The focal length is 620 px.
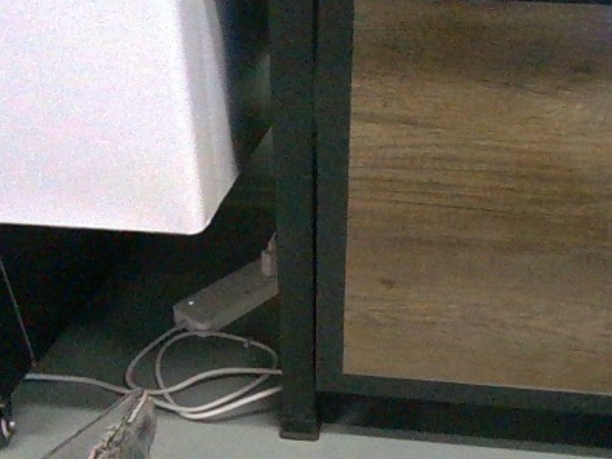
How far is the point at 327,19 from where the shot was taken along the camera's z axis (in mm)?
516

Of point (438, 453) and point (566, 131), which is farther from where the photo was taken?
point (438, 453)

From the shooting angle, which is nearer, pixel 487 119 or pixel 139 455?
pixel 139 455

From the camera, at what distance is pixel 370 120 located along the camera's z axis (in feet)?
1.800

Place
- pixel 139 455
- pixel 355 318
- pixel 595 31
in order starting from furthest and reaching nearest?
pixel 355 318, pixel 595 31, pixel 139 455

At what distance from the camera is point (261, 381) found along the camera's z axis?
0.841 meters

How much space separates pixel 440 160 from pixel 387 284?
0.144 meters

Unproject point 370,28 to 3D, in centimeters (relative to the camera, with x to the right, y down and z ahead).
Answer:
(5.3, -16.3, 51.4)

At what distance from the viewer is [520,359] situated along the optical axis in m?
0.641

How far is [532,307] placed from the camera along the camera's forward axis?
609 millimetres

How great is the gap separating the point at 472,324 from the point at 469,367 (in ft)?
0.199

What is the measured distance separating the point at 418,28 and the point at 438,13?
0.063 feet

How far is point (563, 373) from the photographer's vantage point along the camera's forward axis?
63.9 centimetres

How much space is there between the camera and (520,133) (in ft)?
1.738

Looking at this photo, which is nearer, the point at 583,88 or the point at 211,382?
the point at 583,88

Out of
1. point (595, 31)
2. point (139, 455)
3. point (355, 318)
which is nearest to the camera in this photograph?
point (139, 455)

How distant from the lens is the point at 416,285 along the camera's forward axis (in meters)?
0.622

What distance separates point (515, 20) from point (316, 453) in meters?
0.538

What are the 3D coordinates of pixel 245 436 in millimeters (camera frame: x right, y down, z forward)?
(-78, 268, 780)

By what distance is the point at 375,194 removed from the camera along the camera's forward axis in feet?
1.909

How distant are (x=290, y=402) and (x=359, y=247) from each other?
25.0 cm

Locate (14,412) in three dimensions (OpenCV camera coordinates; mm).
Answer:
(-393, 247, 830)

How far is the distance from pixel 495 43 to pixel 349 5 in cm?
12.2
